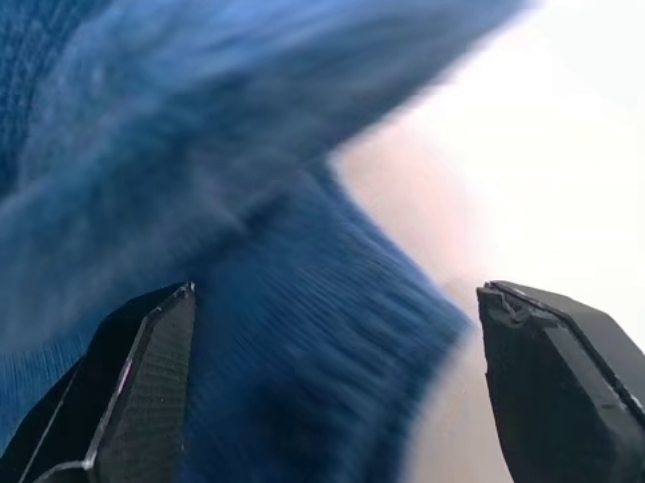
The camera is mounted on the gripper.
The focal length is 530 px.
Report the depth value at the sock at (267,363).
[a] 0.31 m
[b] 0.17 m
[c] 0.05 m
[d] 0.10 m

[d] 0.10 m

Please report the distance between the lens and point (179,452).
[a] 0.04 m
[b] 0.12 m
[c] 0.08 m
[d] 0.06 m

[c] 0.08 m

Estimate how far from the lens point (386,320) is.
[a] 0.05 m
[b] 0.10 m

[b] 0.10 m

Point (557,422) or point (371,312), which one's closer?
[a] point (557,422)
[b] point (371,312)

[a] point (557,422)

